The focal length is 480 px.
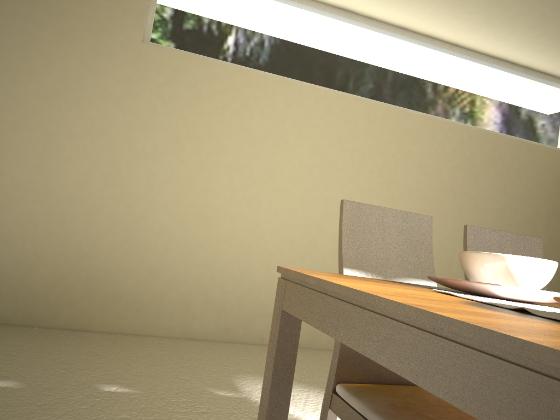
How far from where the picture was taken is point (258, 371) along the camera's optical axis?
318 cm

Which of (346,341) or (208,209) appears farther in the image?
(208,209)

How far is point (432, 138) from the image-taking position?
14.8ft

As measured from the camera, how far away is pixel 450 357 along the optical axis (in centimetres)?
60

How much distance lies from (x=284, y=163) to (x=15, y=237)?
208 cm

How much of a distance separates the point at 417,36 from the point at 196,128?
2.33 m

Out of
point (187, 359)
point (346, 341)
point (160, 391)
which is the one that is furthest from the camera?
point (187, 359)

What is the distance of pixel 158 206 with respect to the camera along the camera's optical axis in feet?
12.2

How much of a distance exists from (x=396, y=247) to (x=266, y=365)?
0.60 m

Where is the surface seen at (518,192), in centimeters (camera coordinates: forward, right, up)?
(480, 236, 18)

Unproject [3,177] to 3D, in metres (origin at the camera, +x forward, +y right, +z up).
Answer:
(3.40, -1.94, 0.23)

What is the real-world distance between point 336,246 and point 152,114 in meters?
1.86

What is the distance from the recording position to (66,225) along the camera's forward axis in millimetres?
3522

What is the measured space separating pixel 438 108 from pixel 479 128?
0.50 meters

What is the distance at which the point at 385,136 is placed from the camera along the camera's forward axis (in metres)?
4.35

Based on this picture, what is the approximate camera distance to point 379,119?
14.2 ft

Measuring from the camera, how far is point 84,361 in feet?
9.29

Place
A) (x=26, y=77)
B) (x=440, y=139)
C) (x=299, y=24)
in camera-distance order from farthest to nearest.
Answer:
(x=440, y=139), (x=299, y=24), (x=26, y=77)

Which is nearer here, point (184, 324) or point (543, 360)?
point (543, 360)

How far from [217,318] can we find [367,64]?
103 inches

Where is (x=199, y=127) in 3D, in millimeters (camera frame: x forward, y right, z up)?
(3836, -634, 655)

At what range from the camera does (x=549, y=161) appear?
4.94m

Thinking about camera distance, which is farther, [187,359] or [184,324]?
[184,324]
